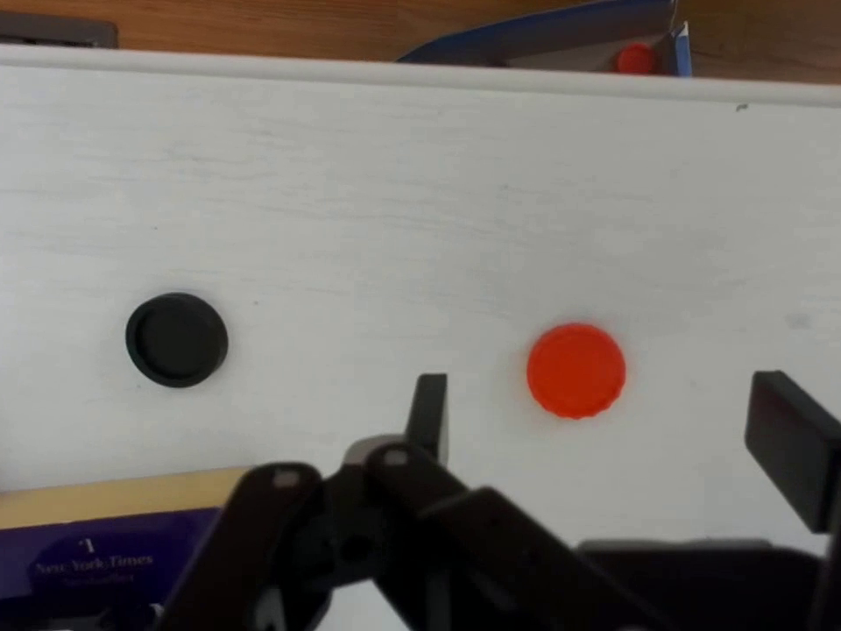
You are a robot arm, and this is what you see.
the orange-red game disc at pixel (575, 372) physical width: 3.3cm
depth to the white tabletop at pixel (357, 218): 20.5cm
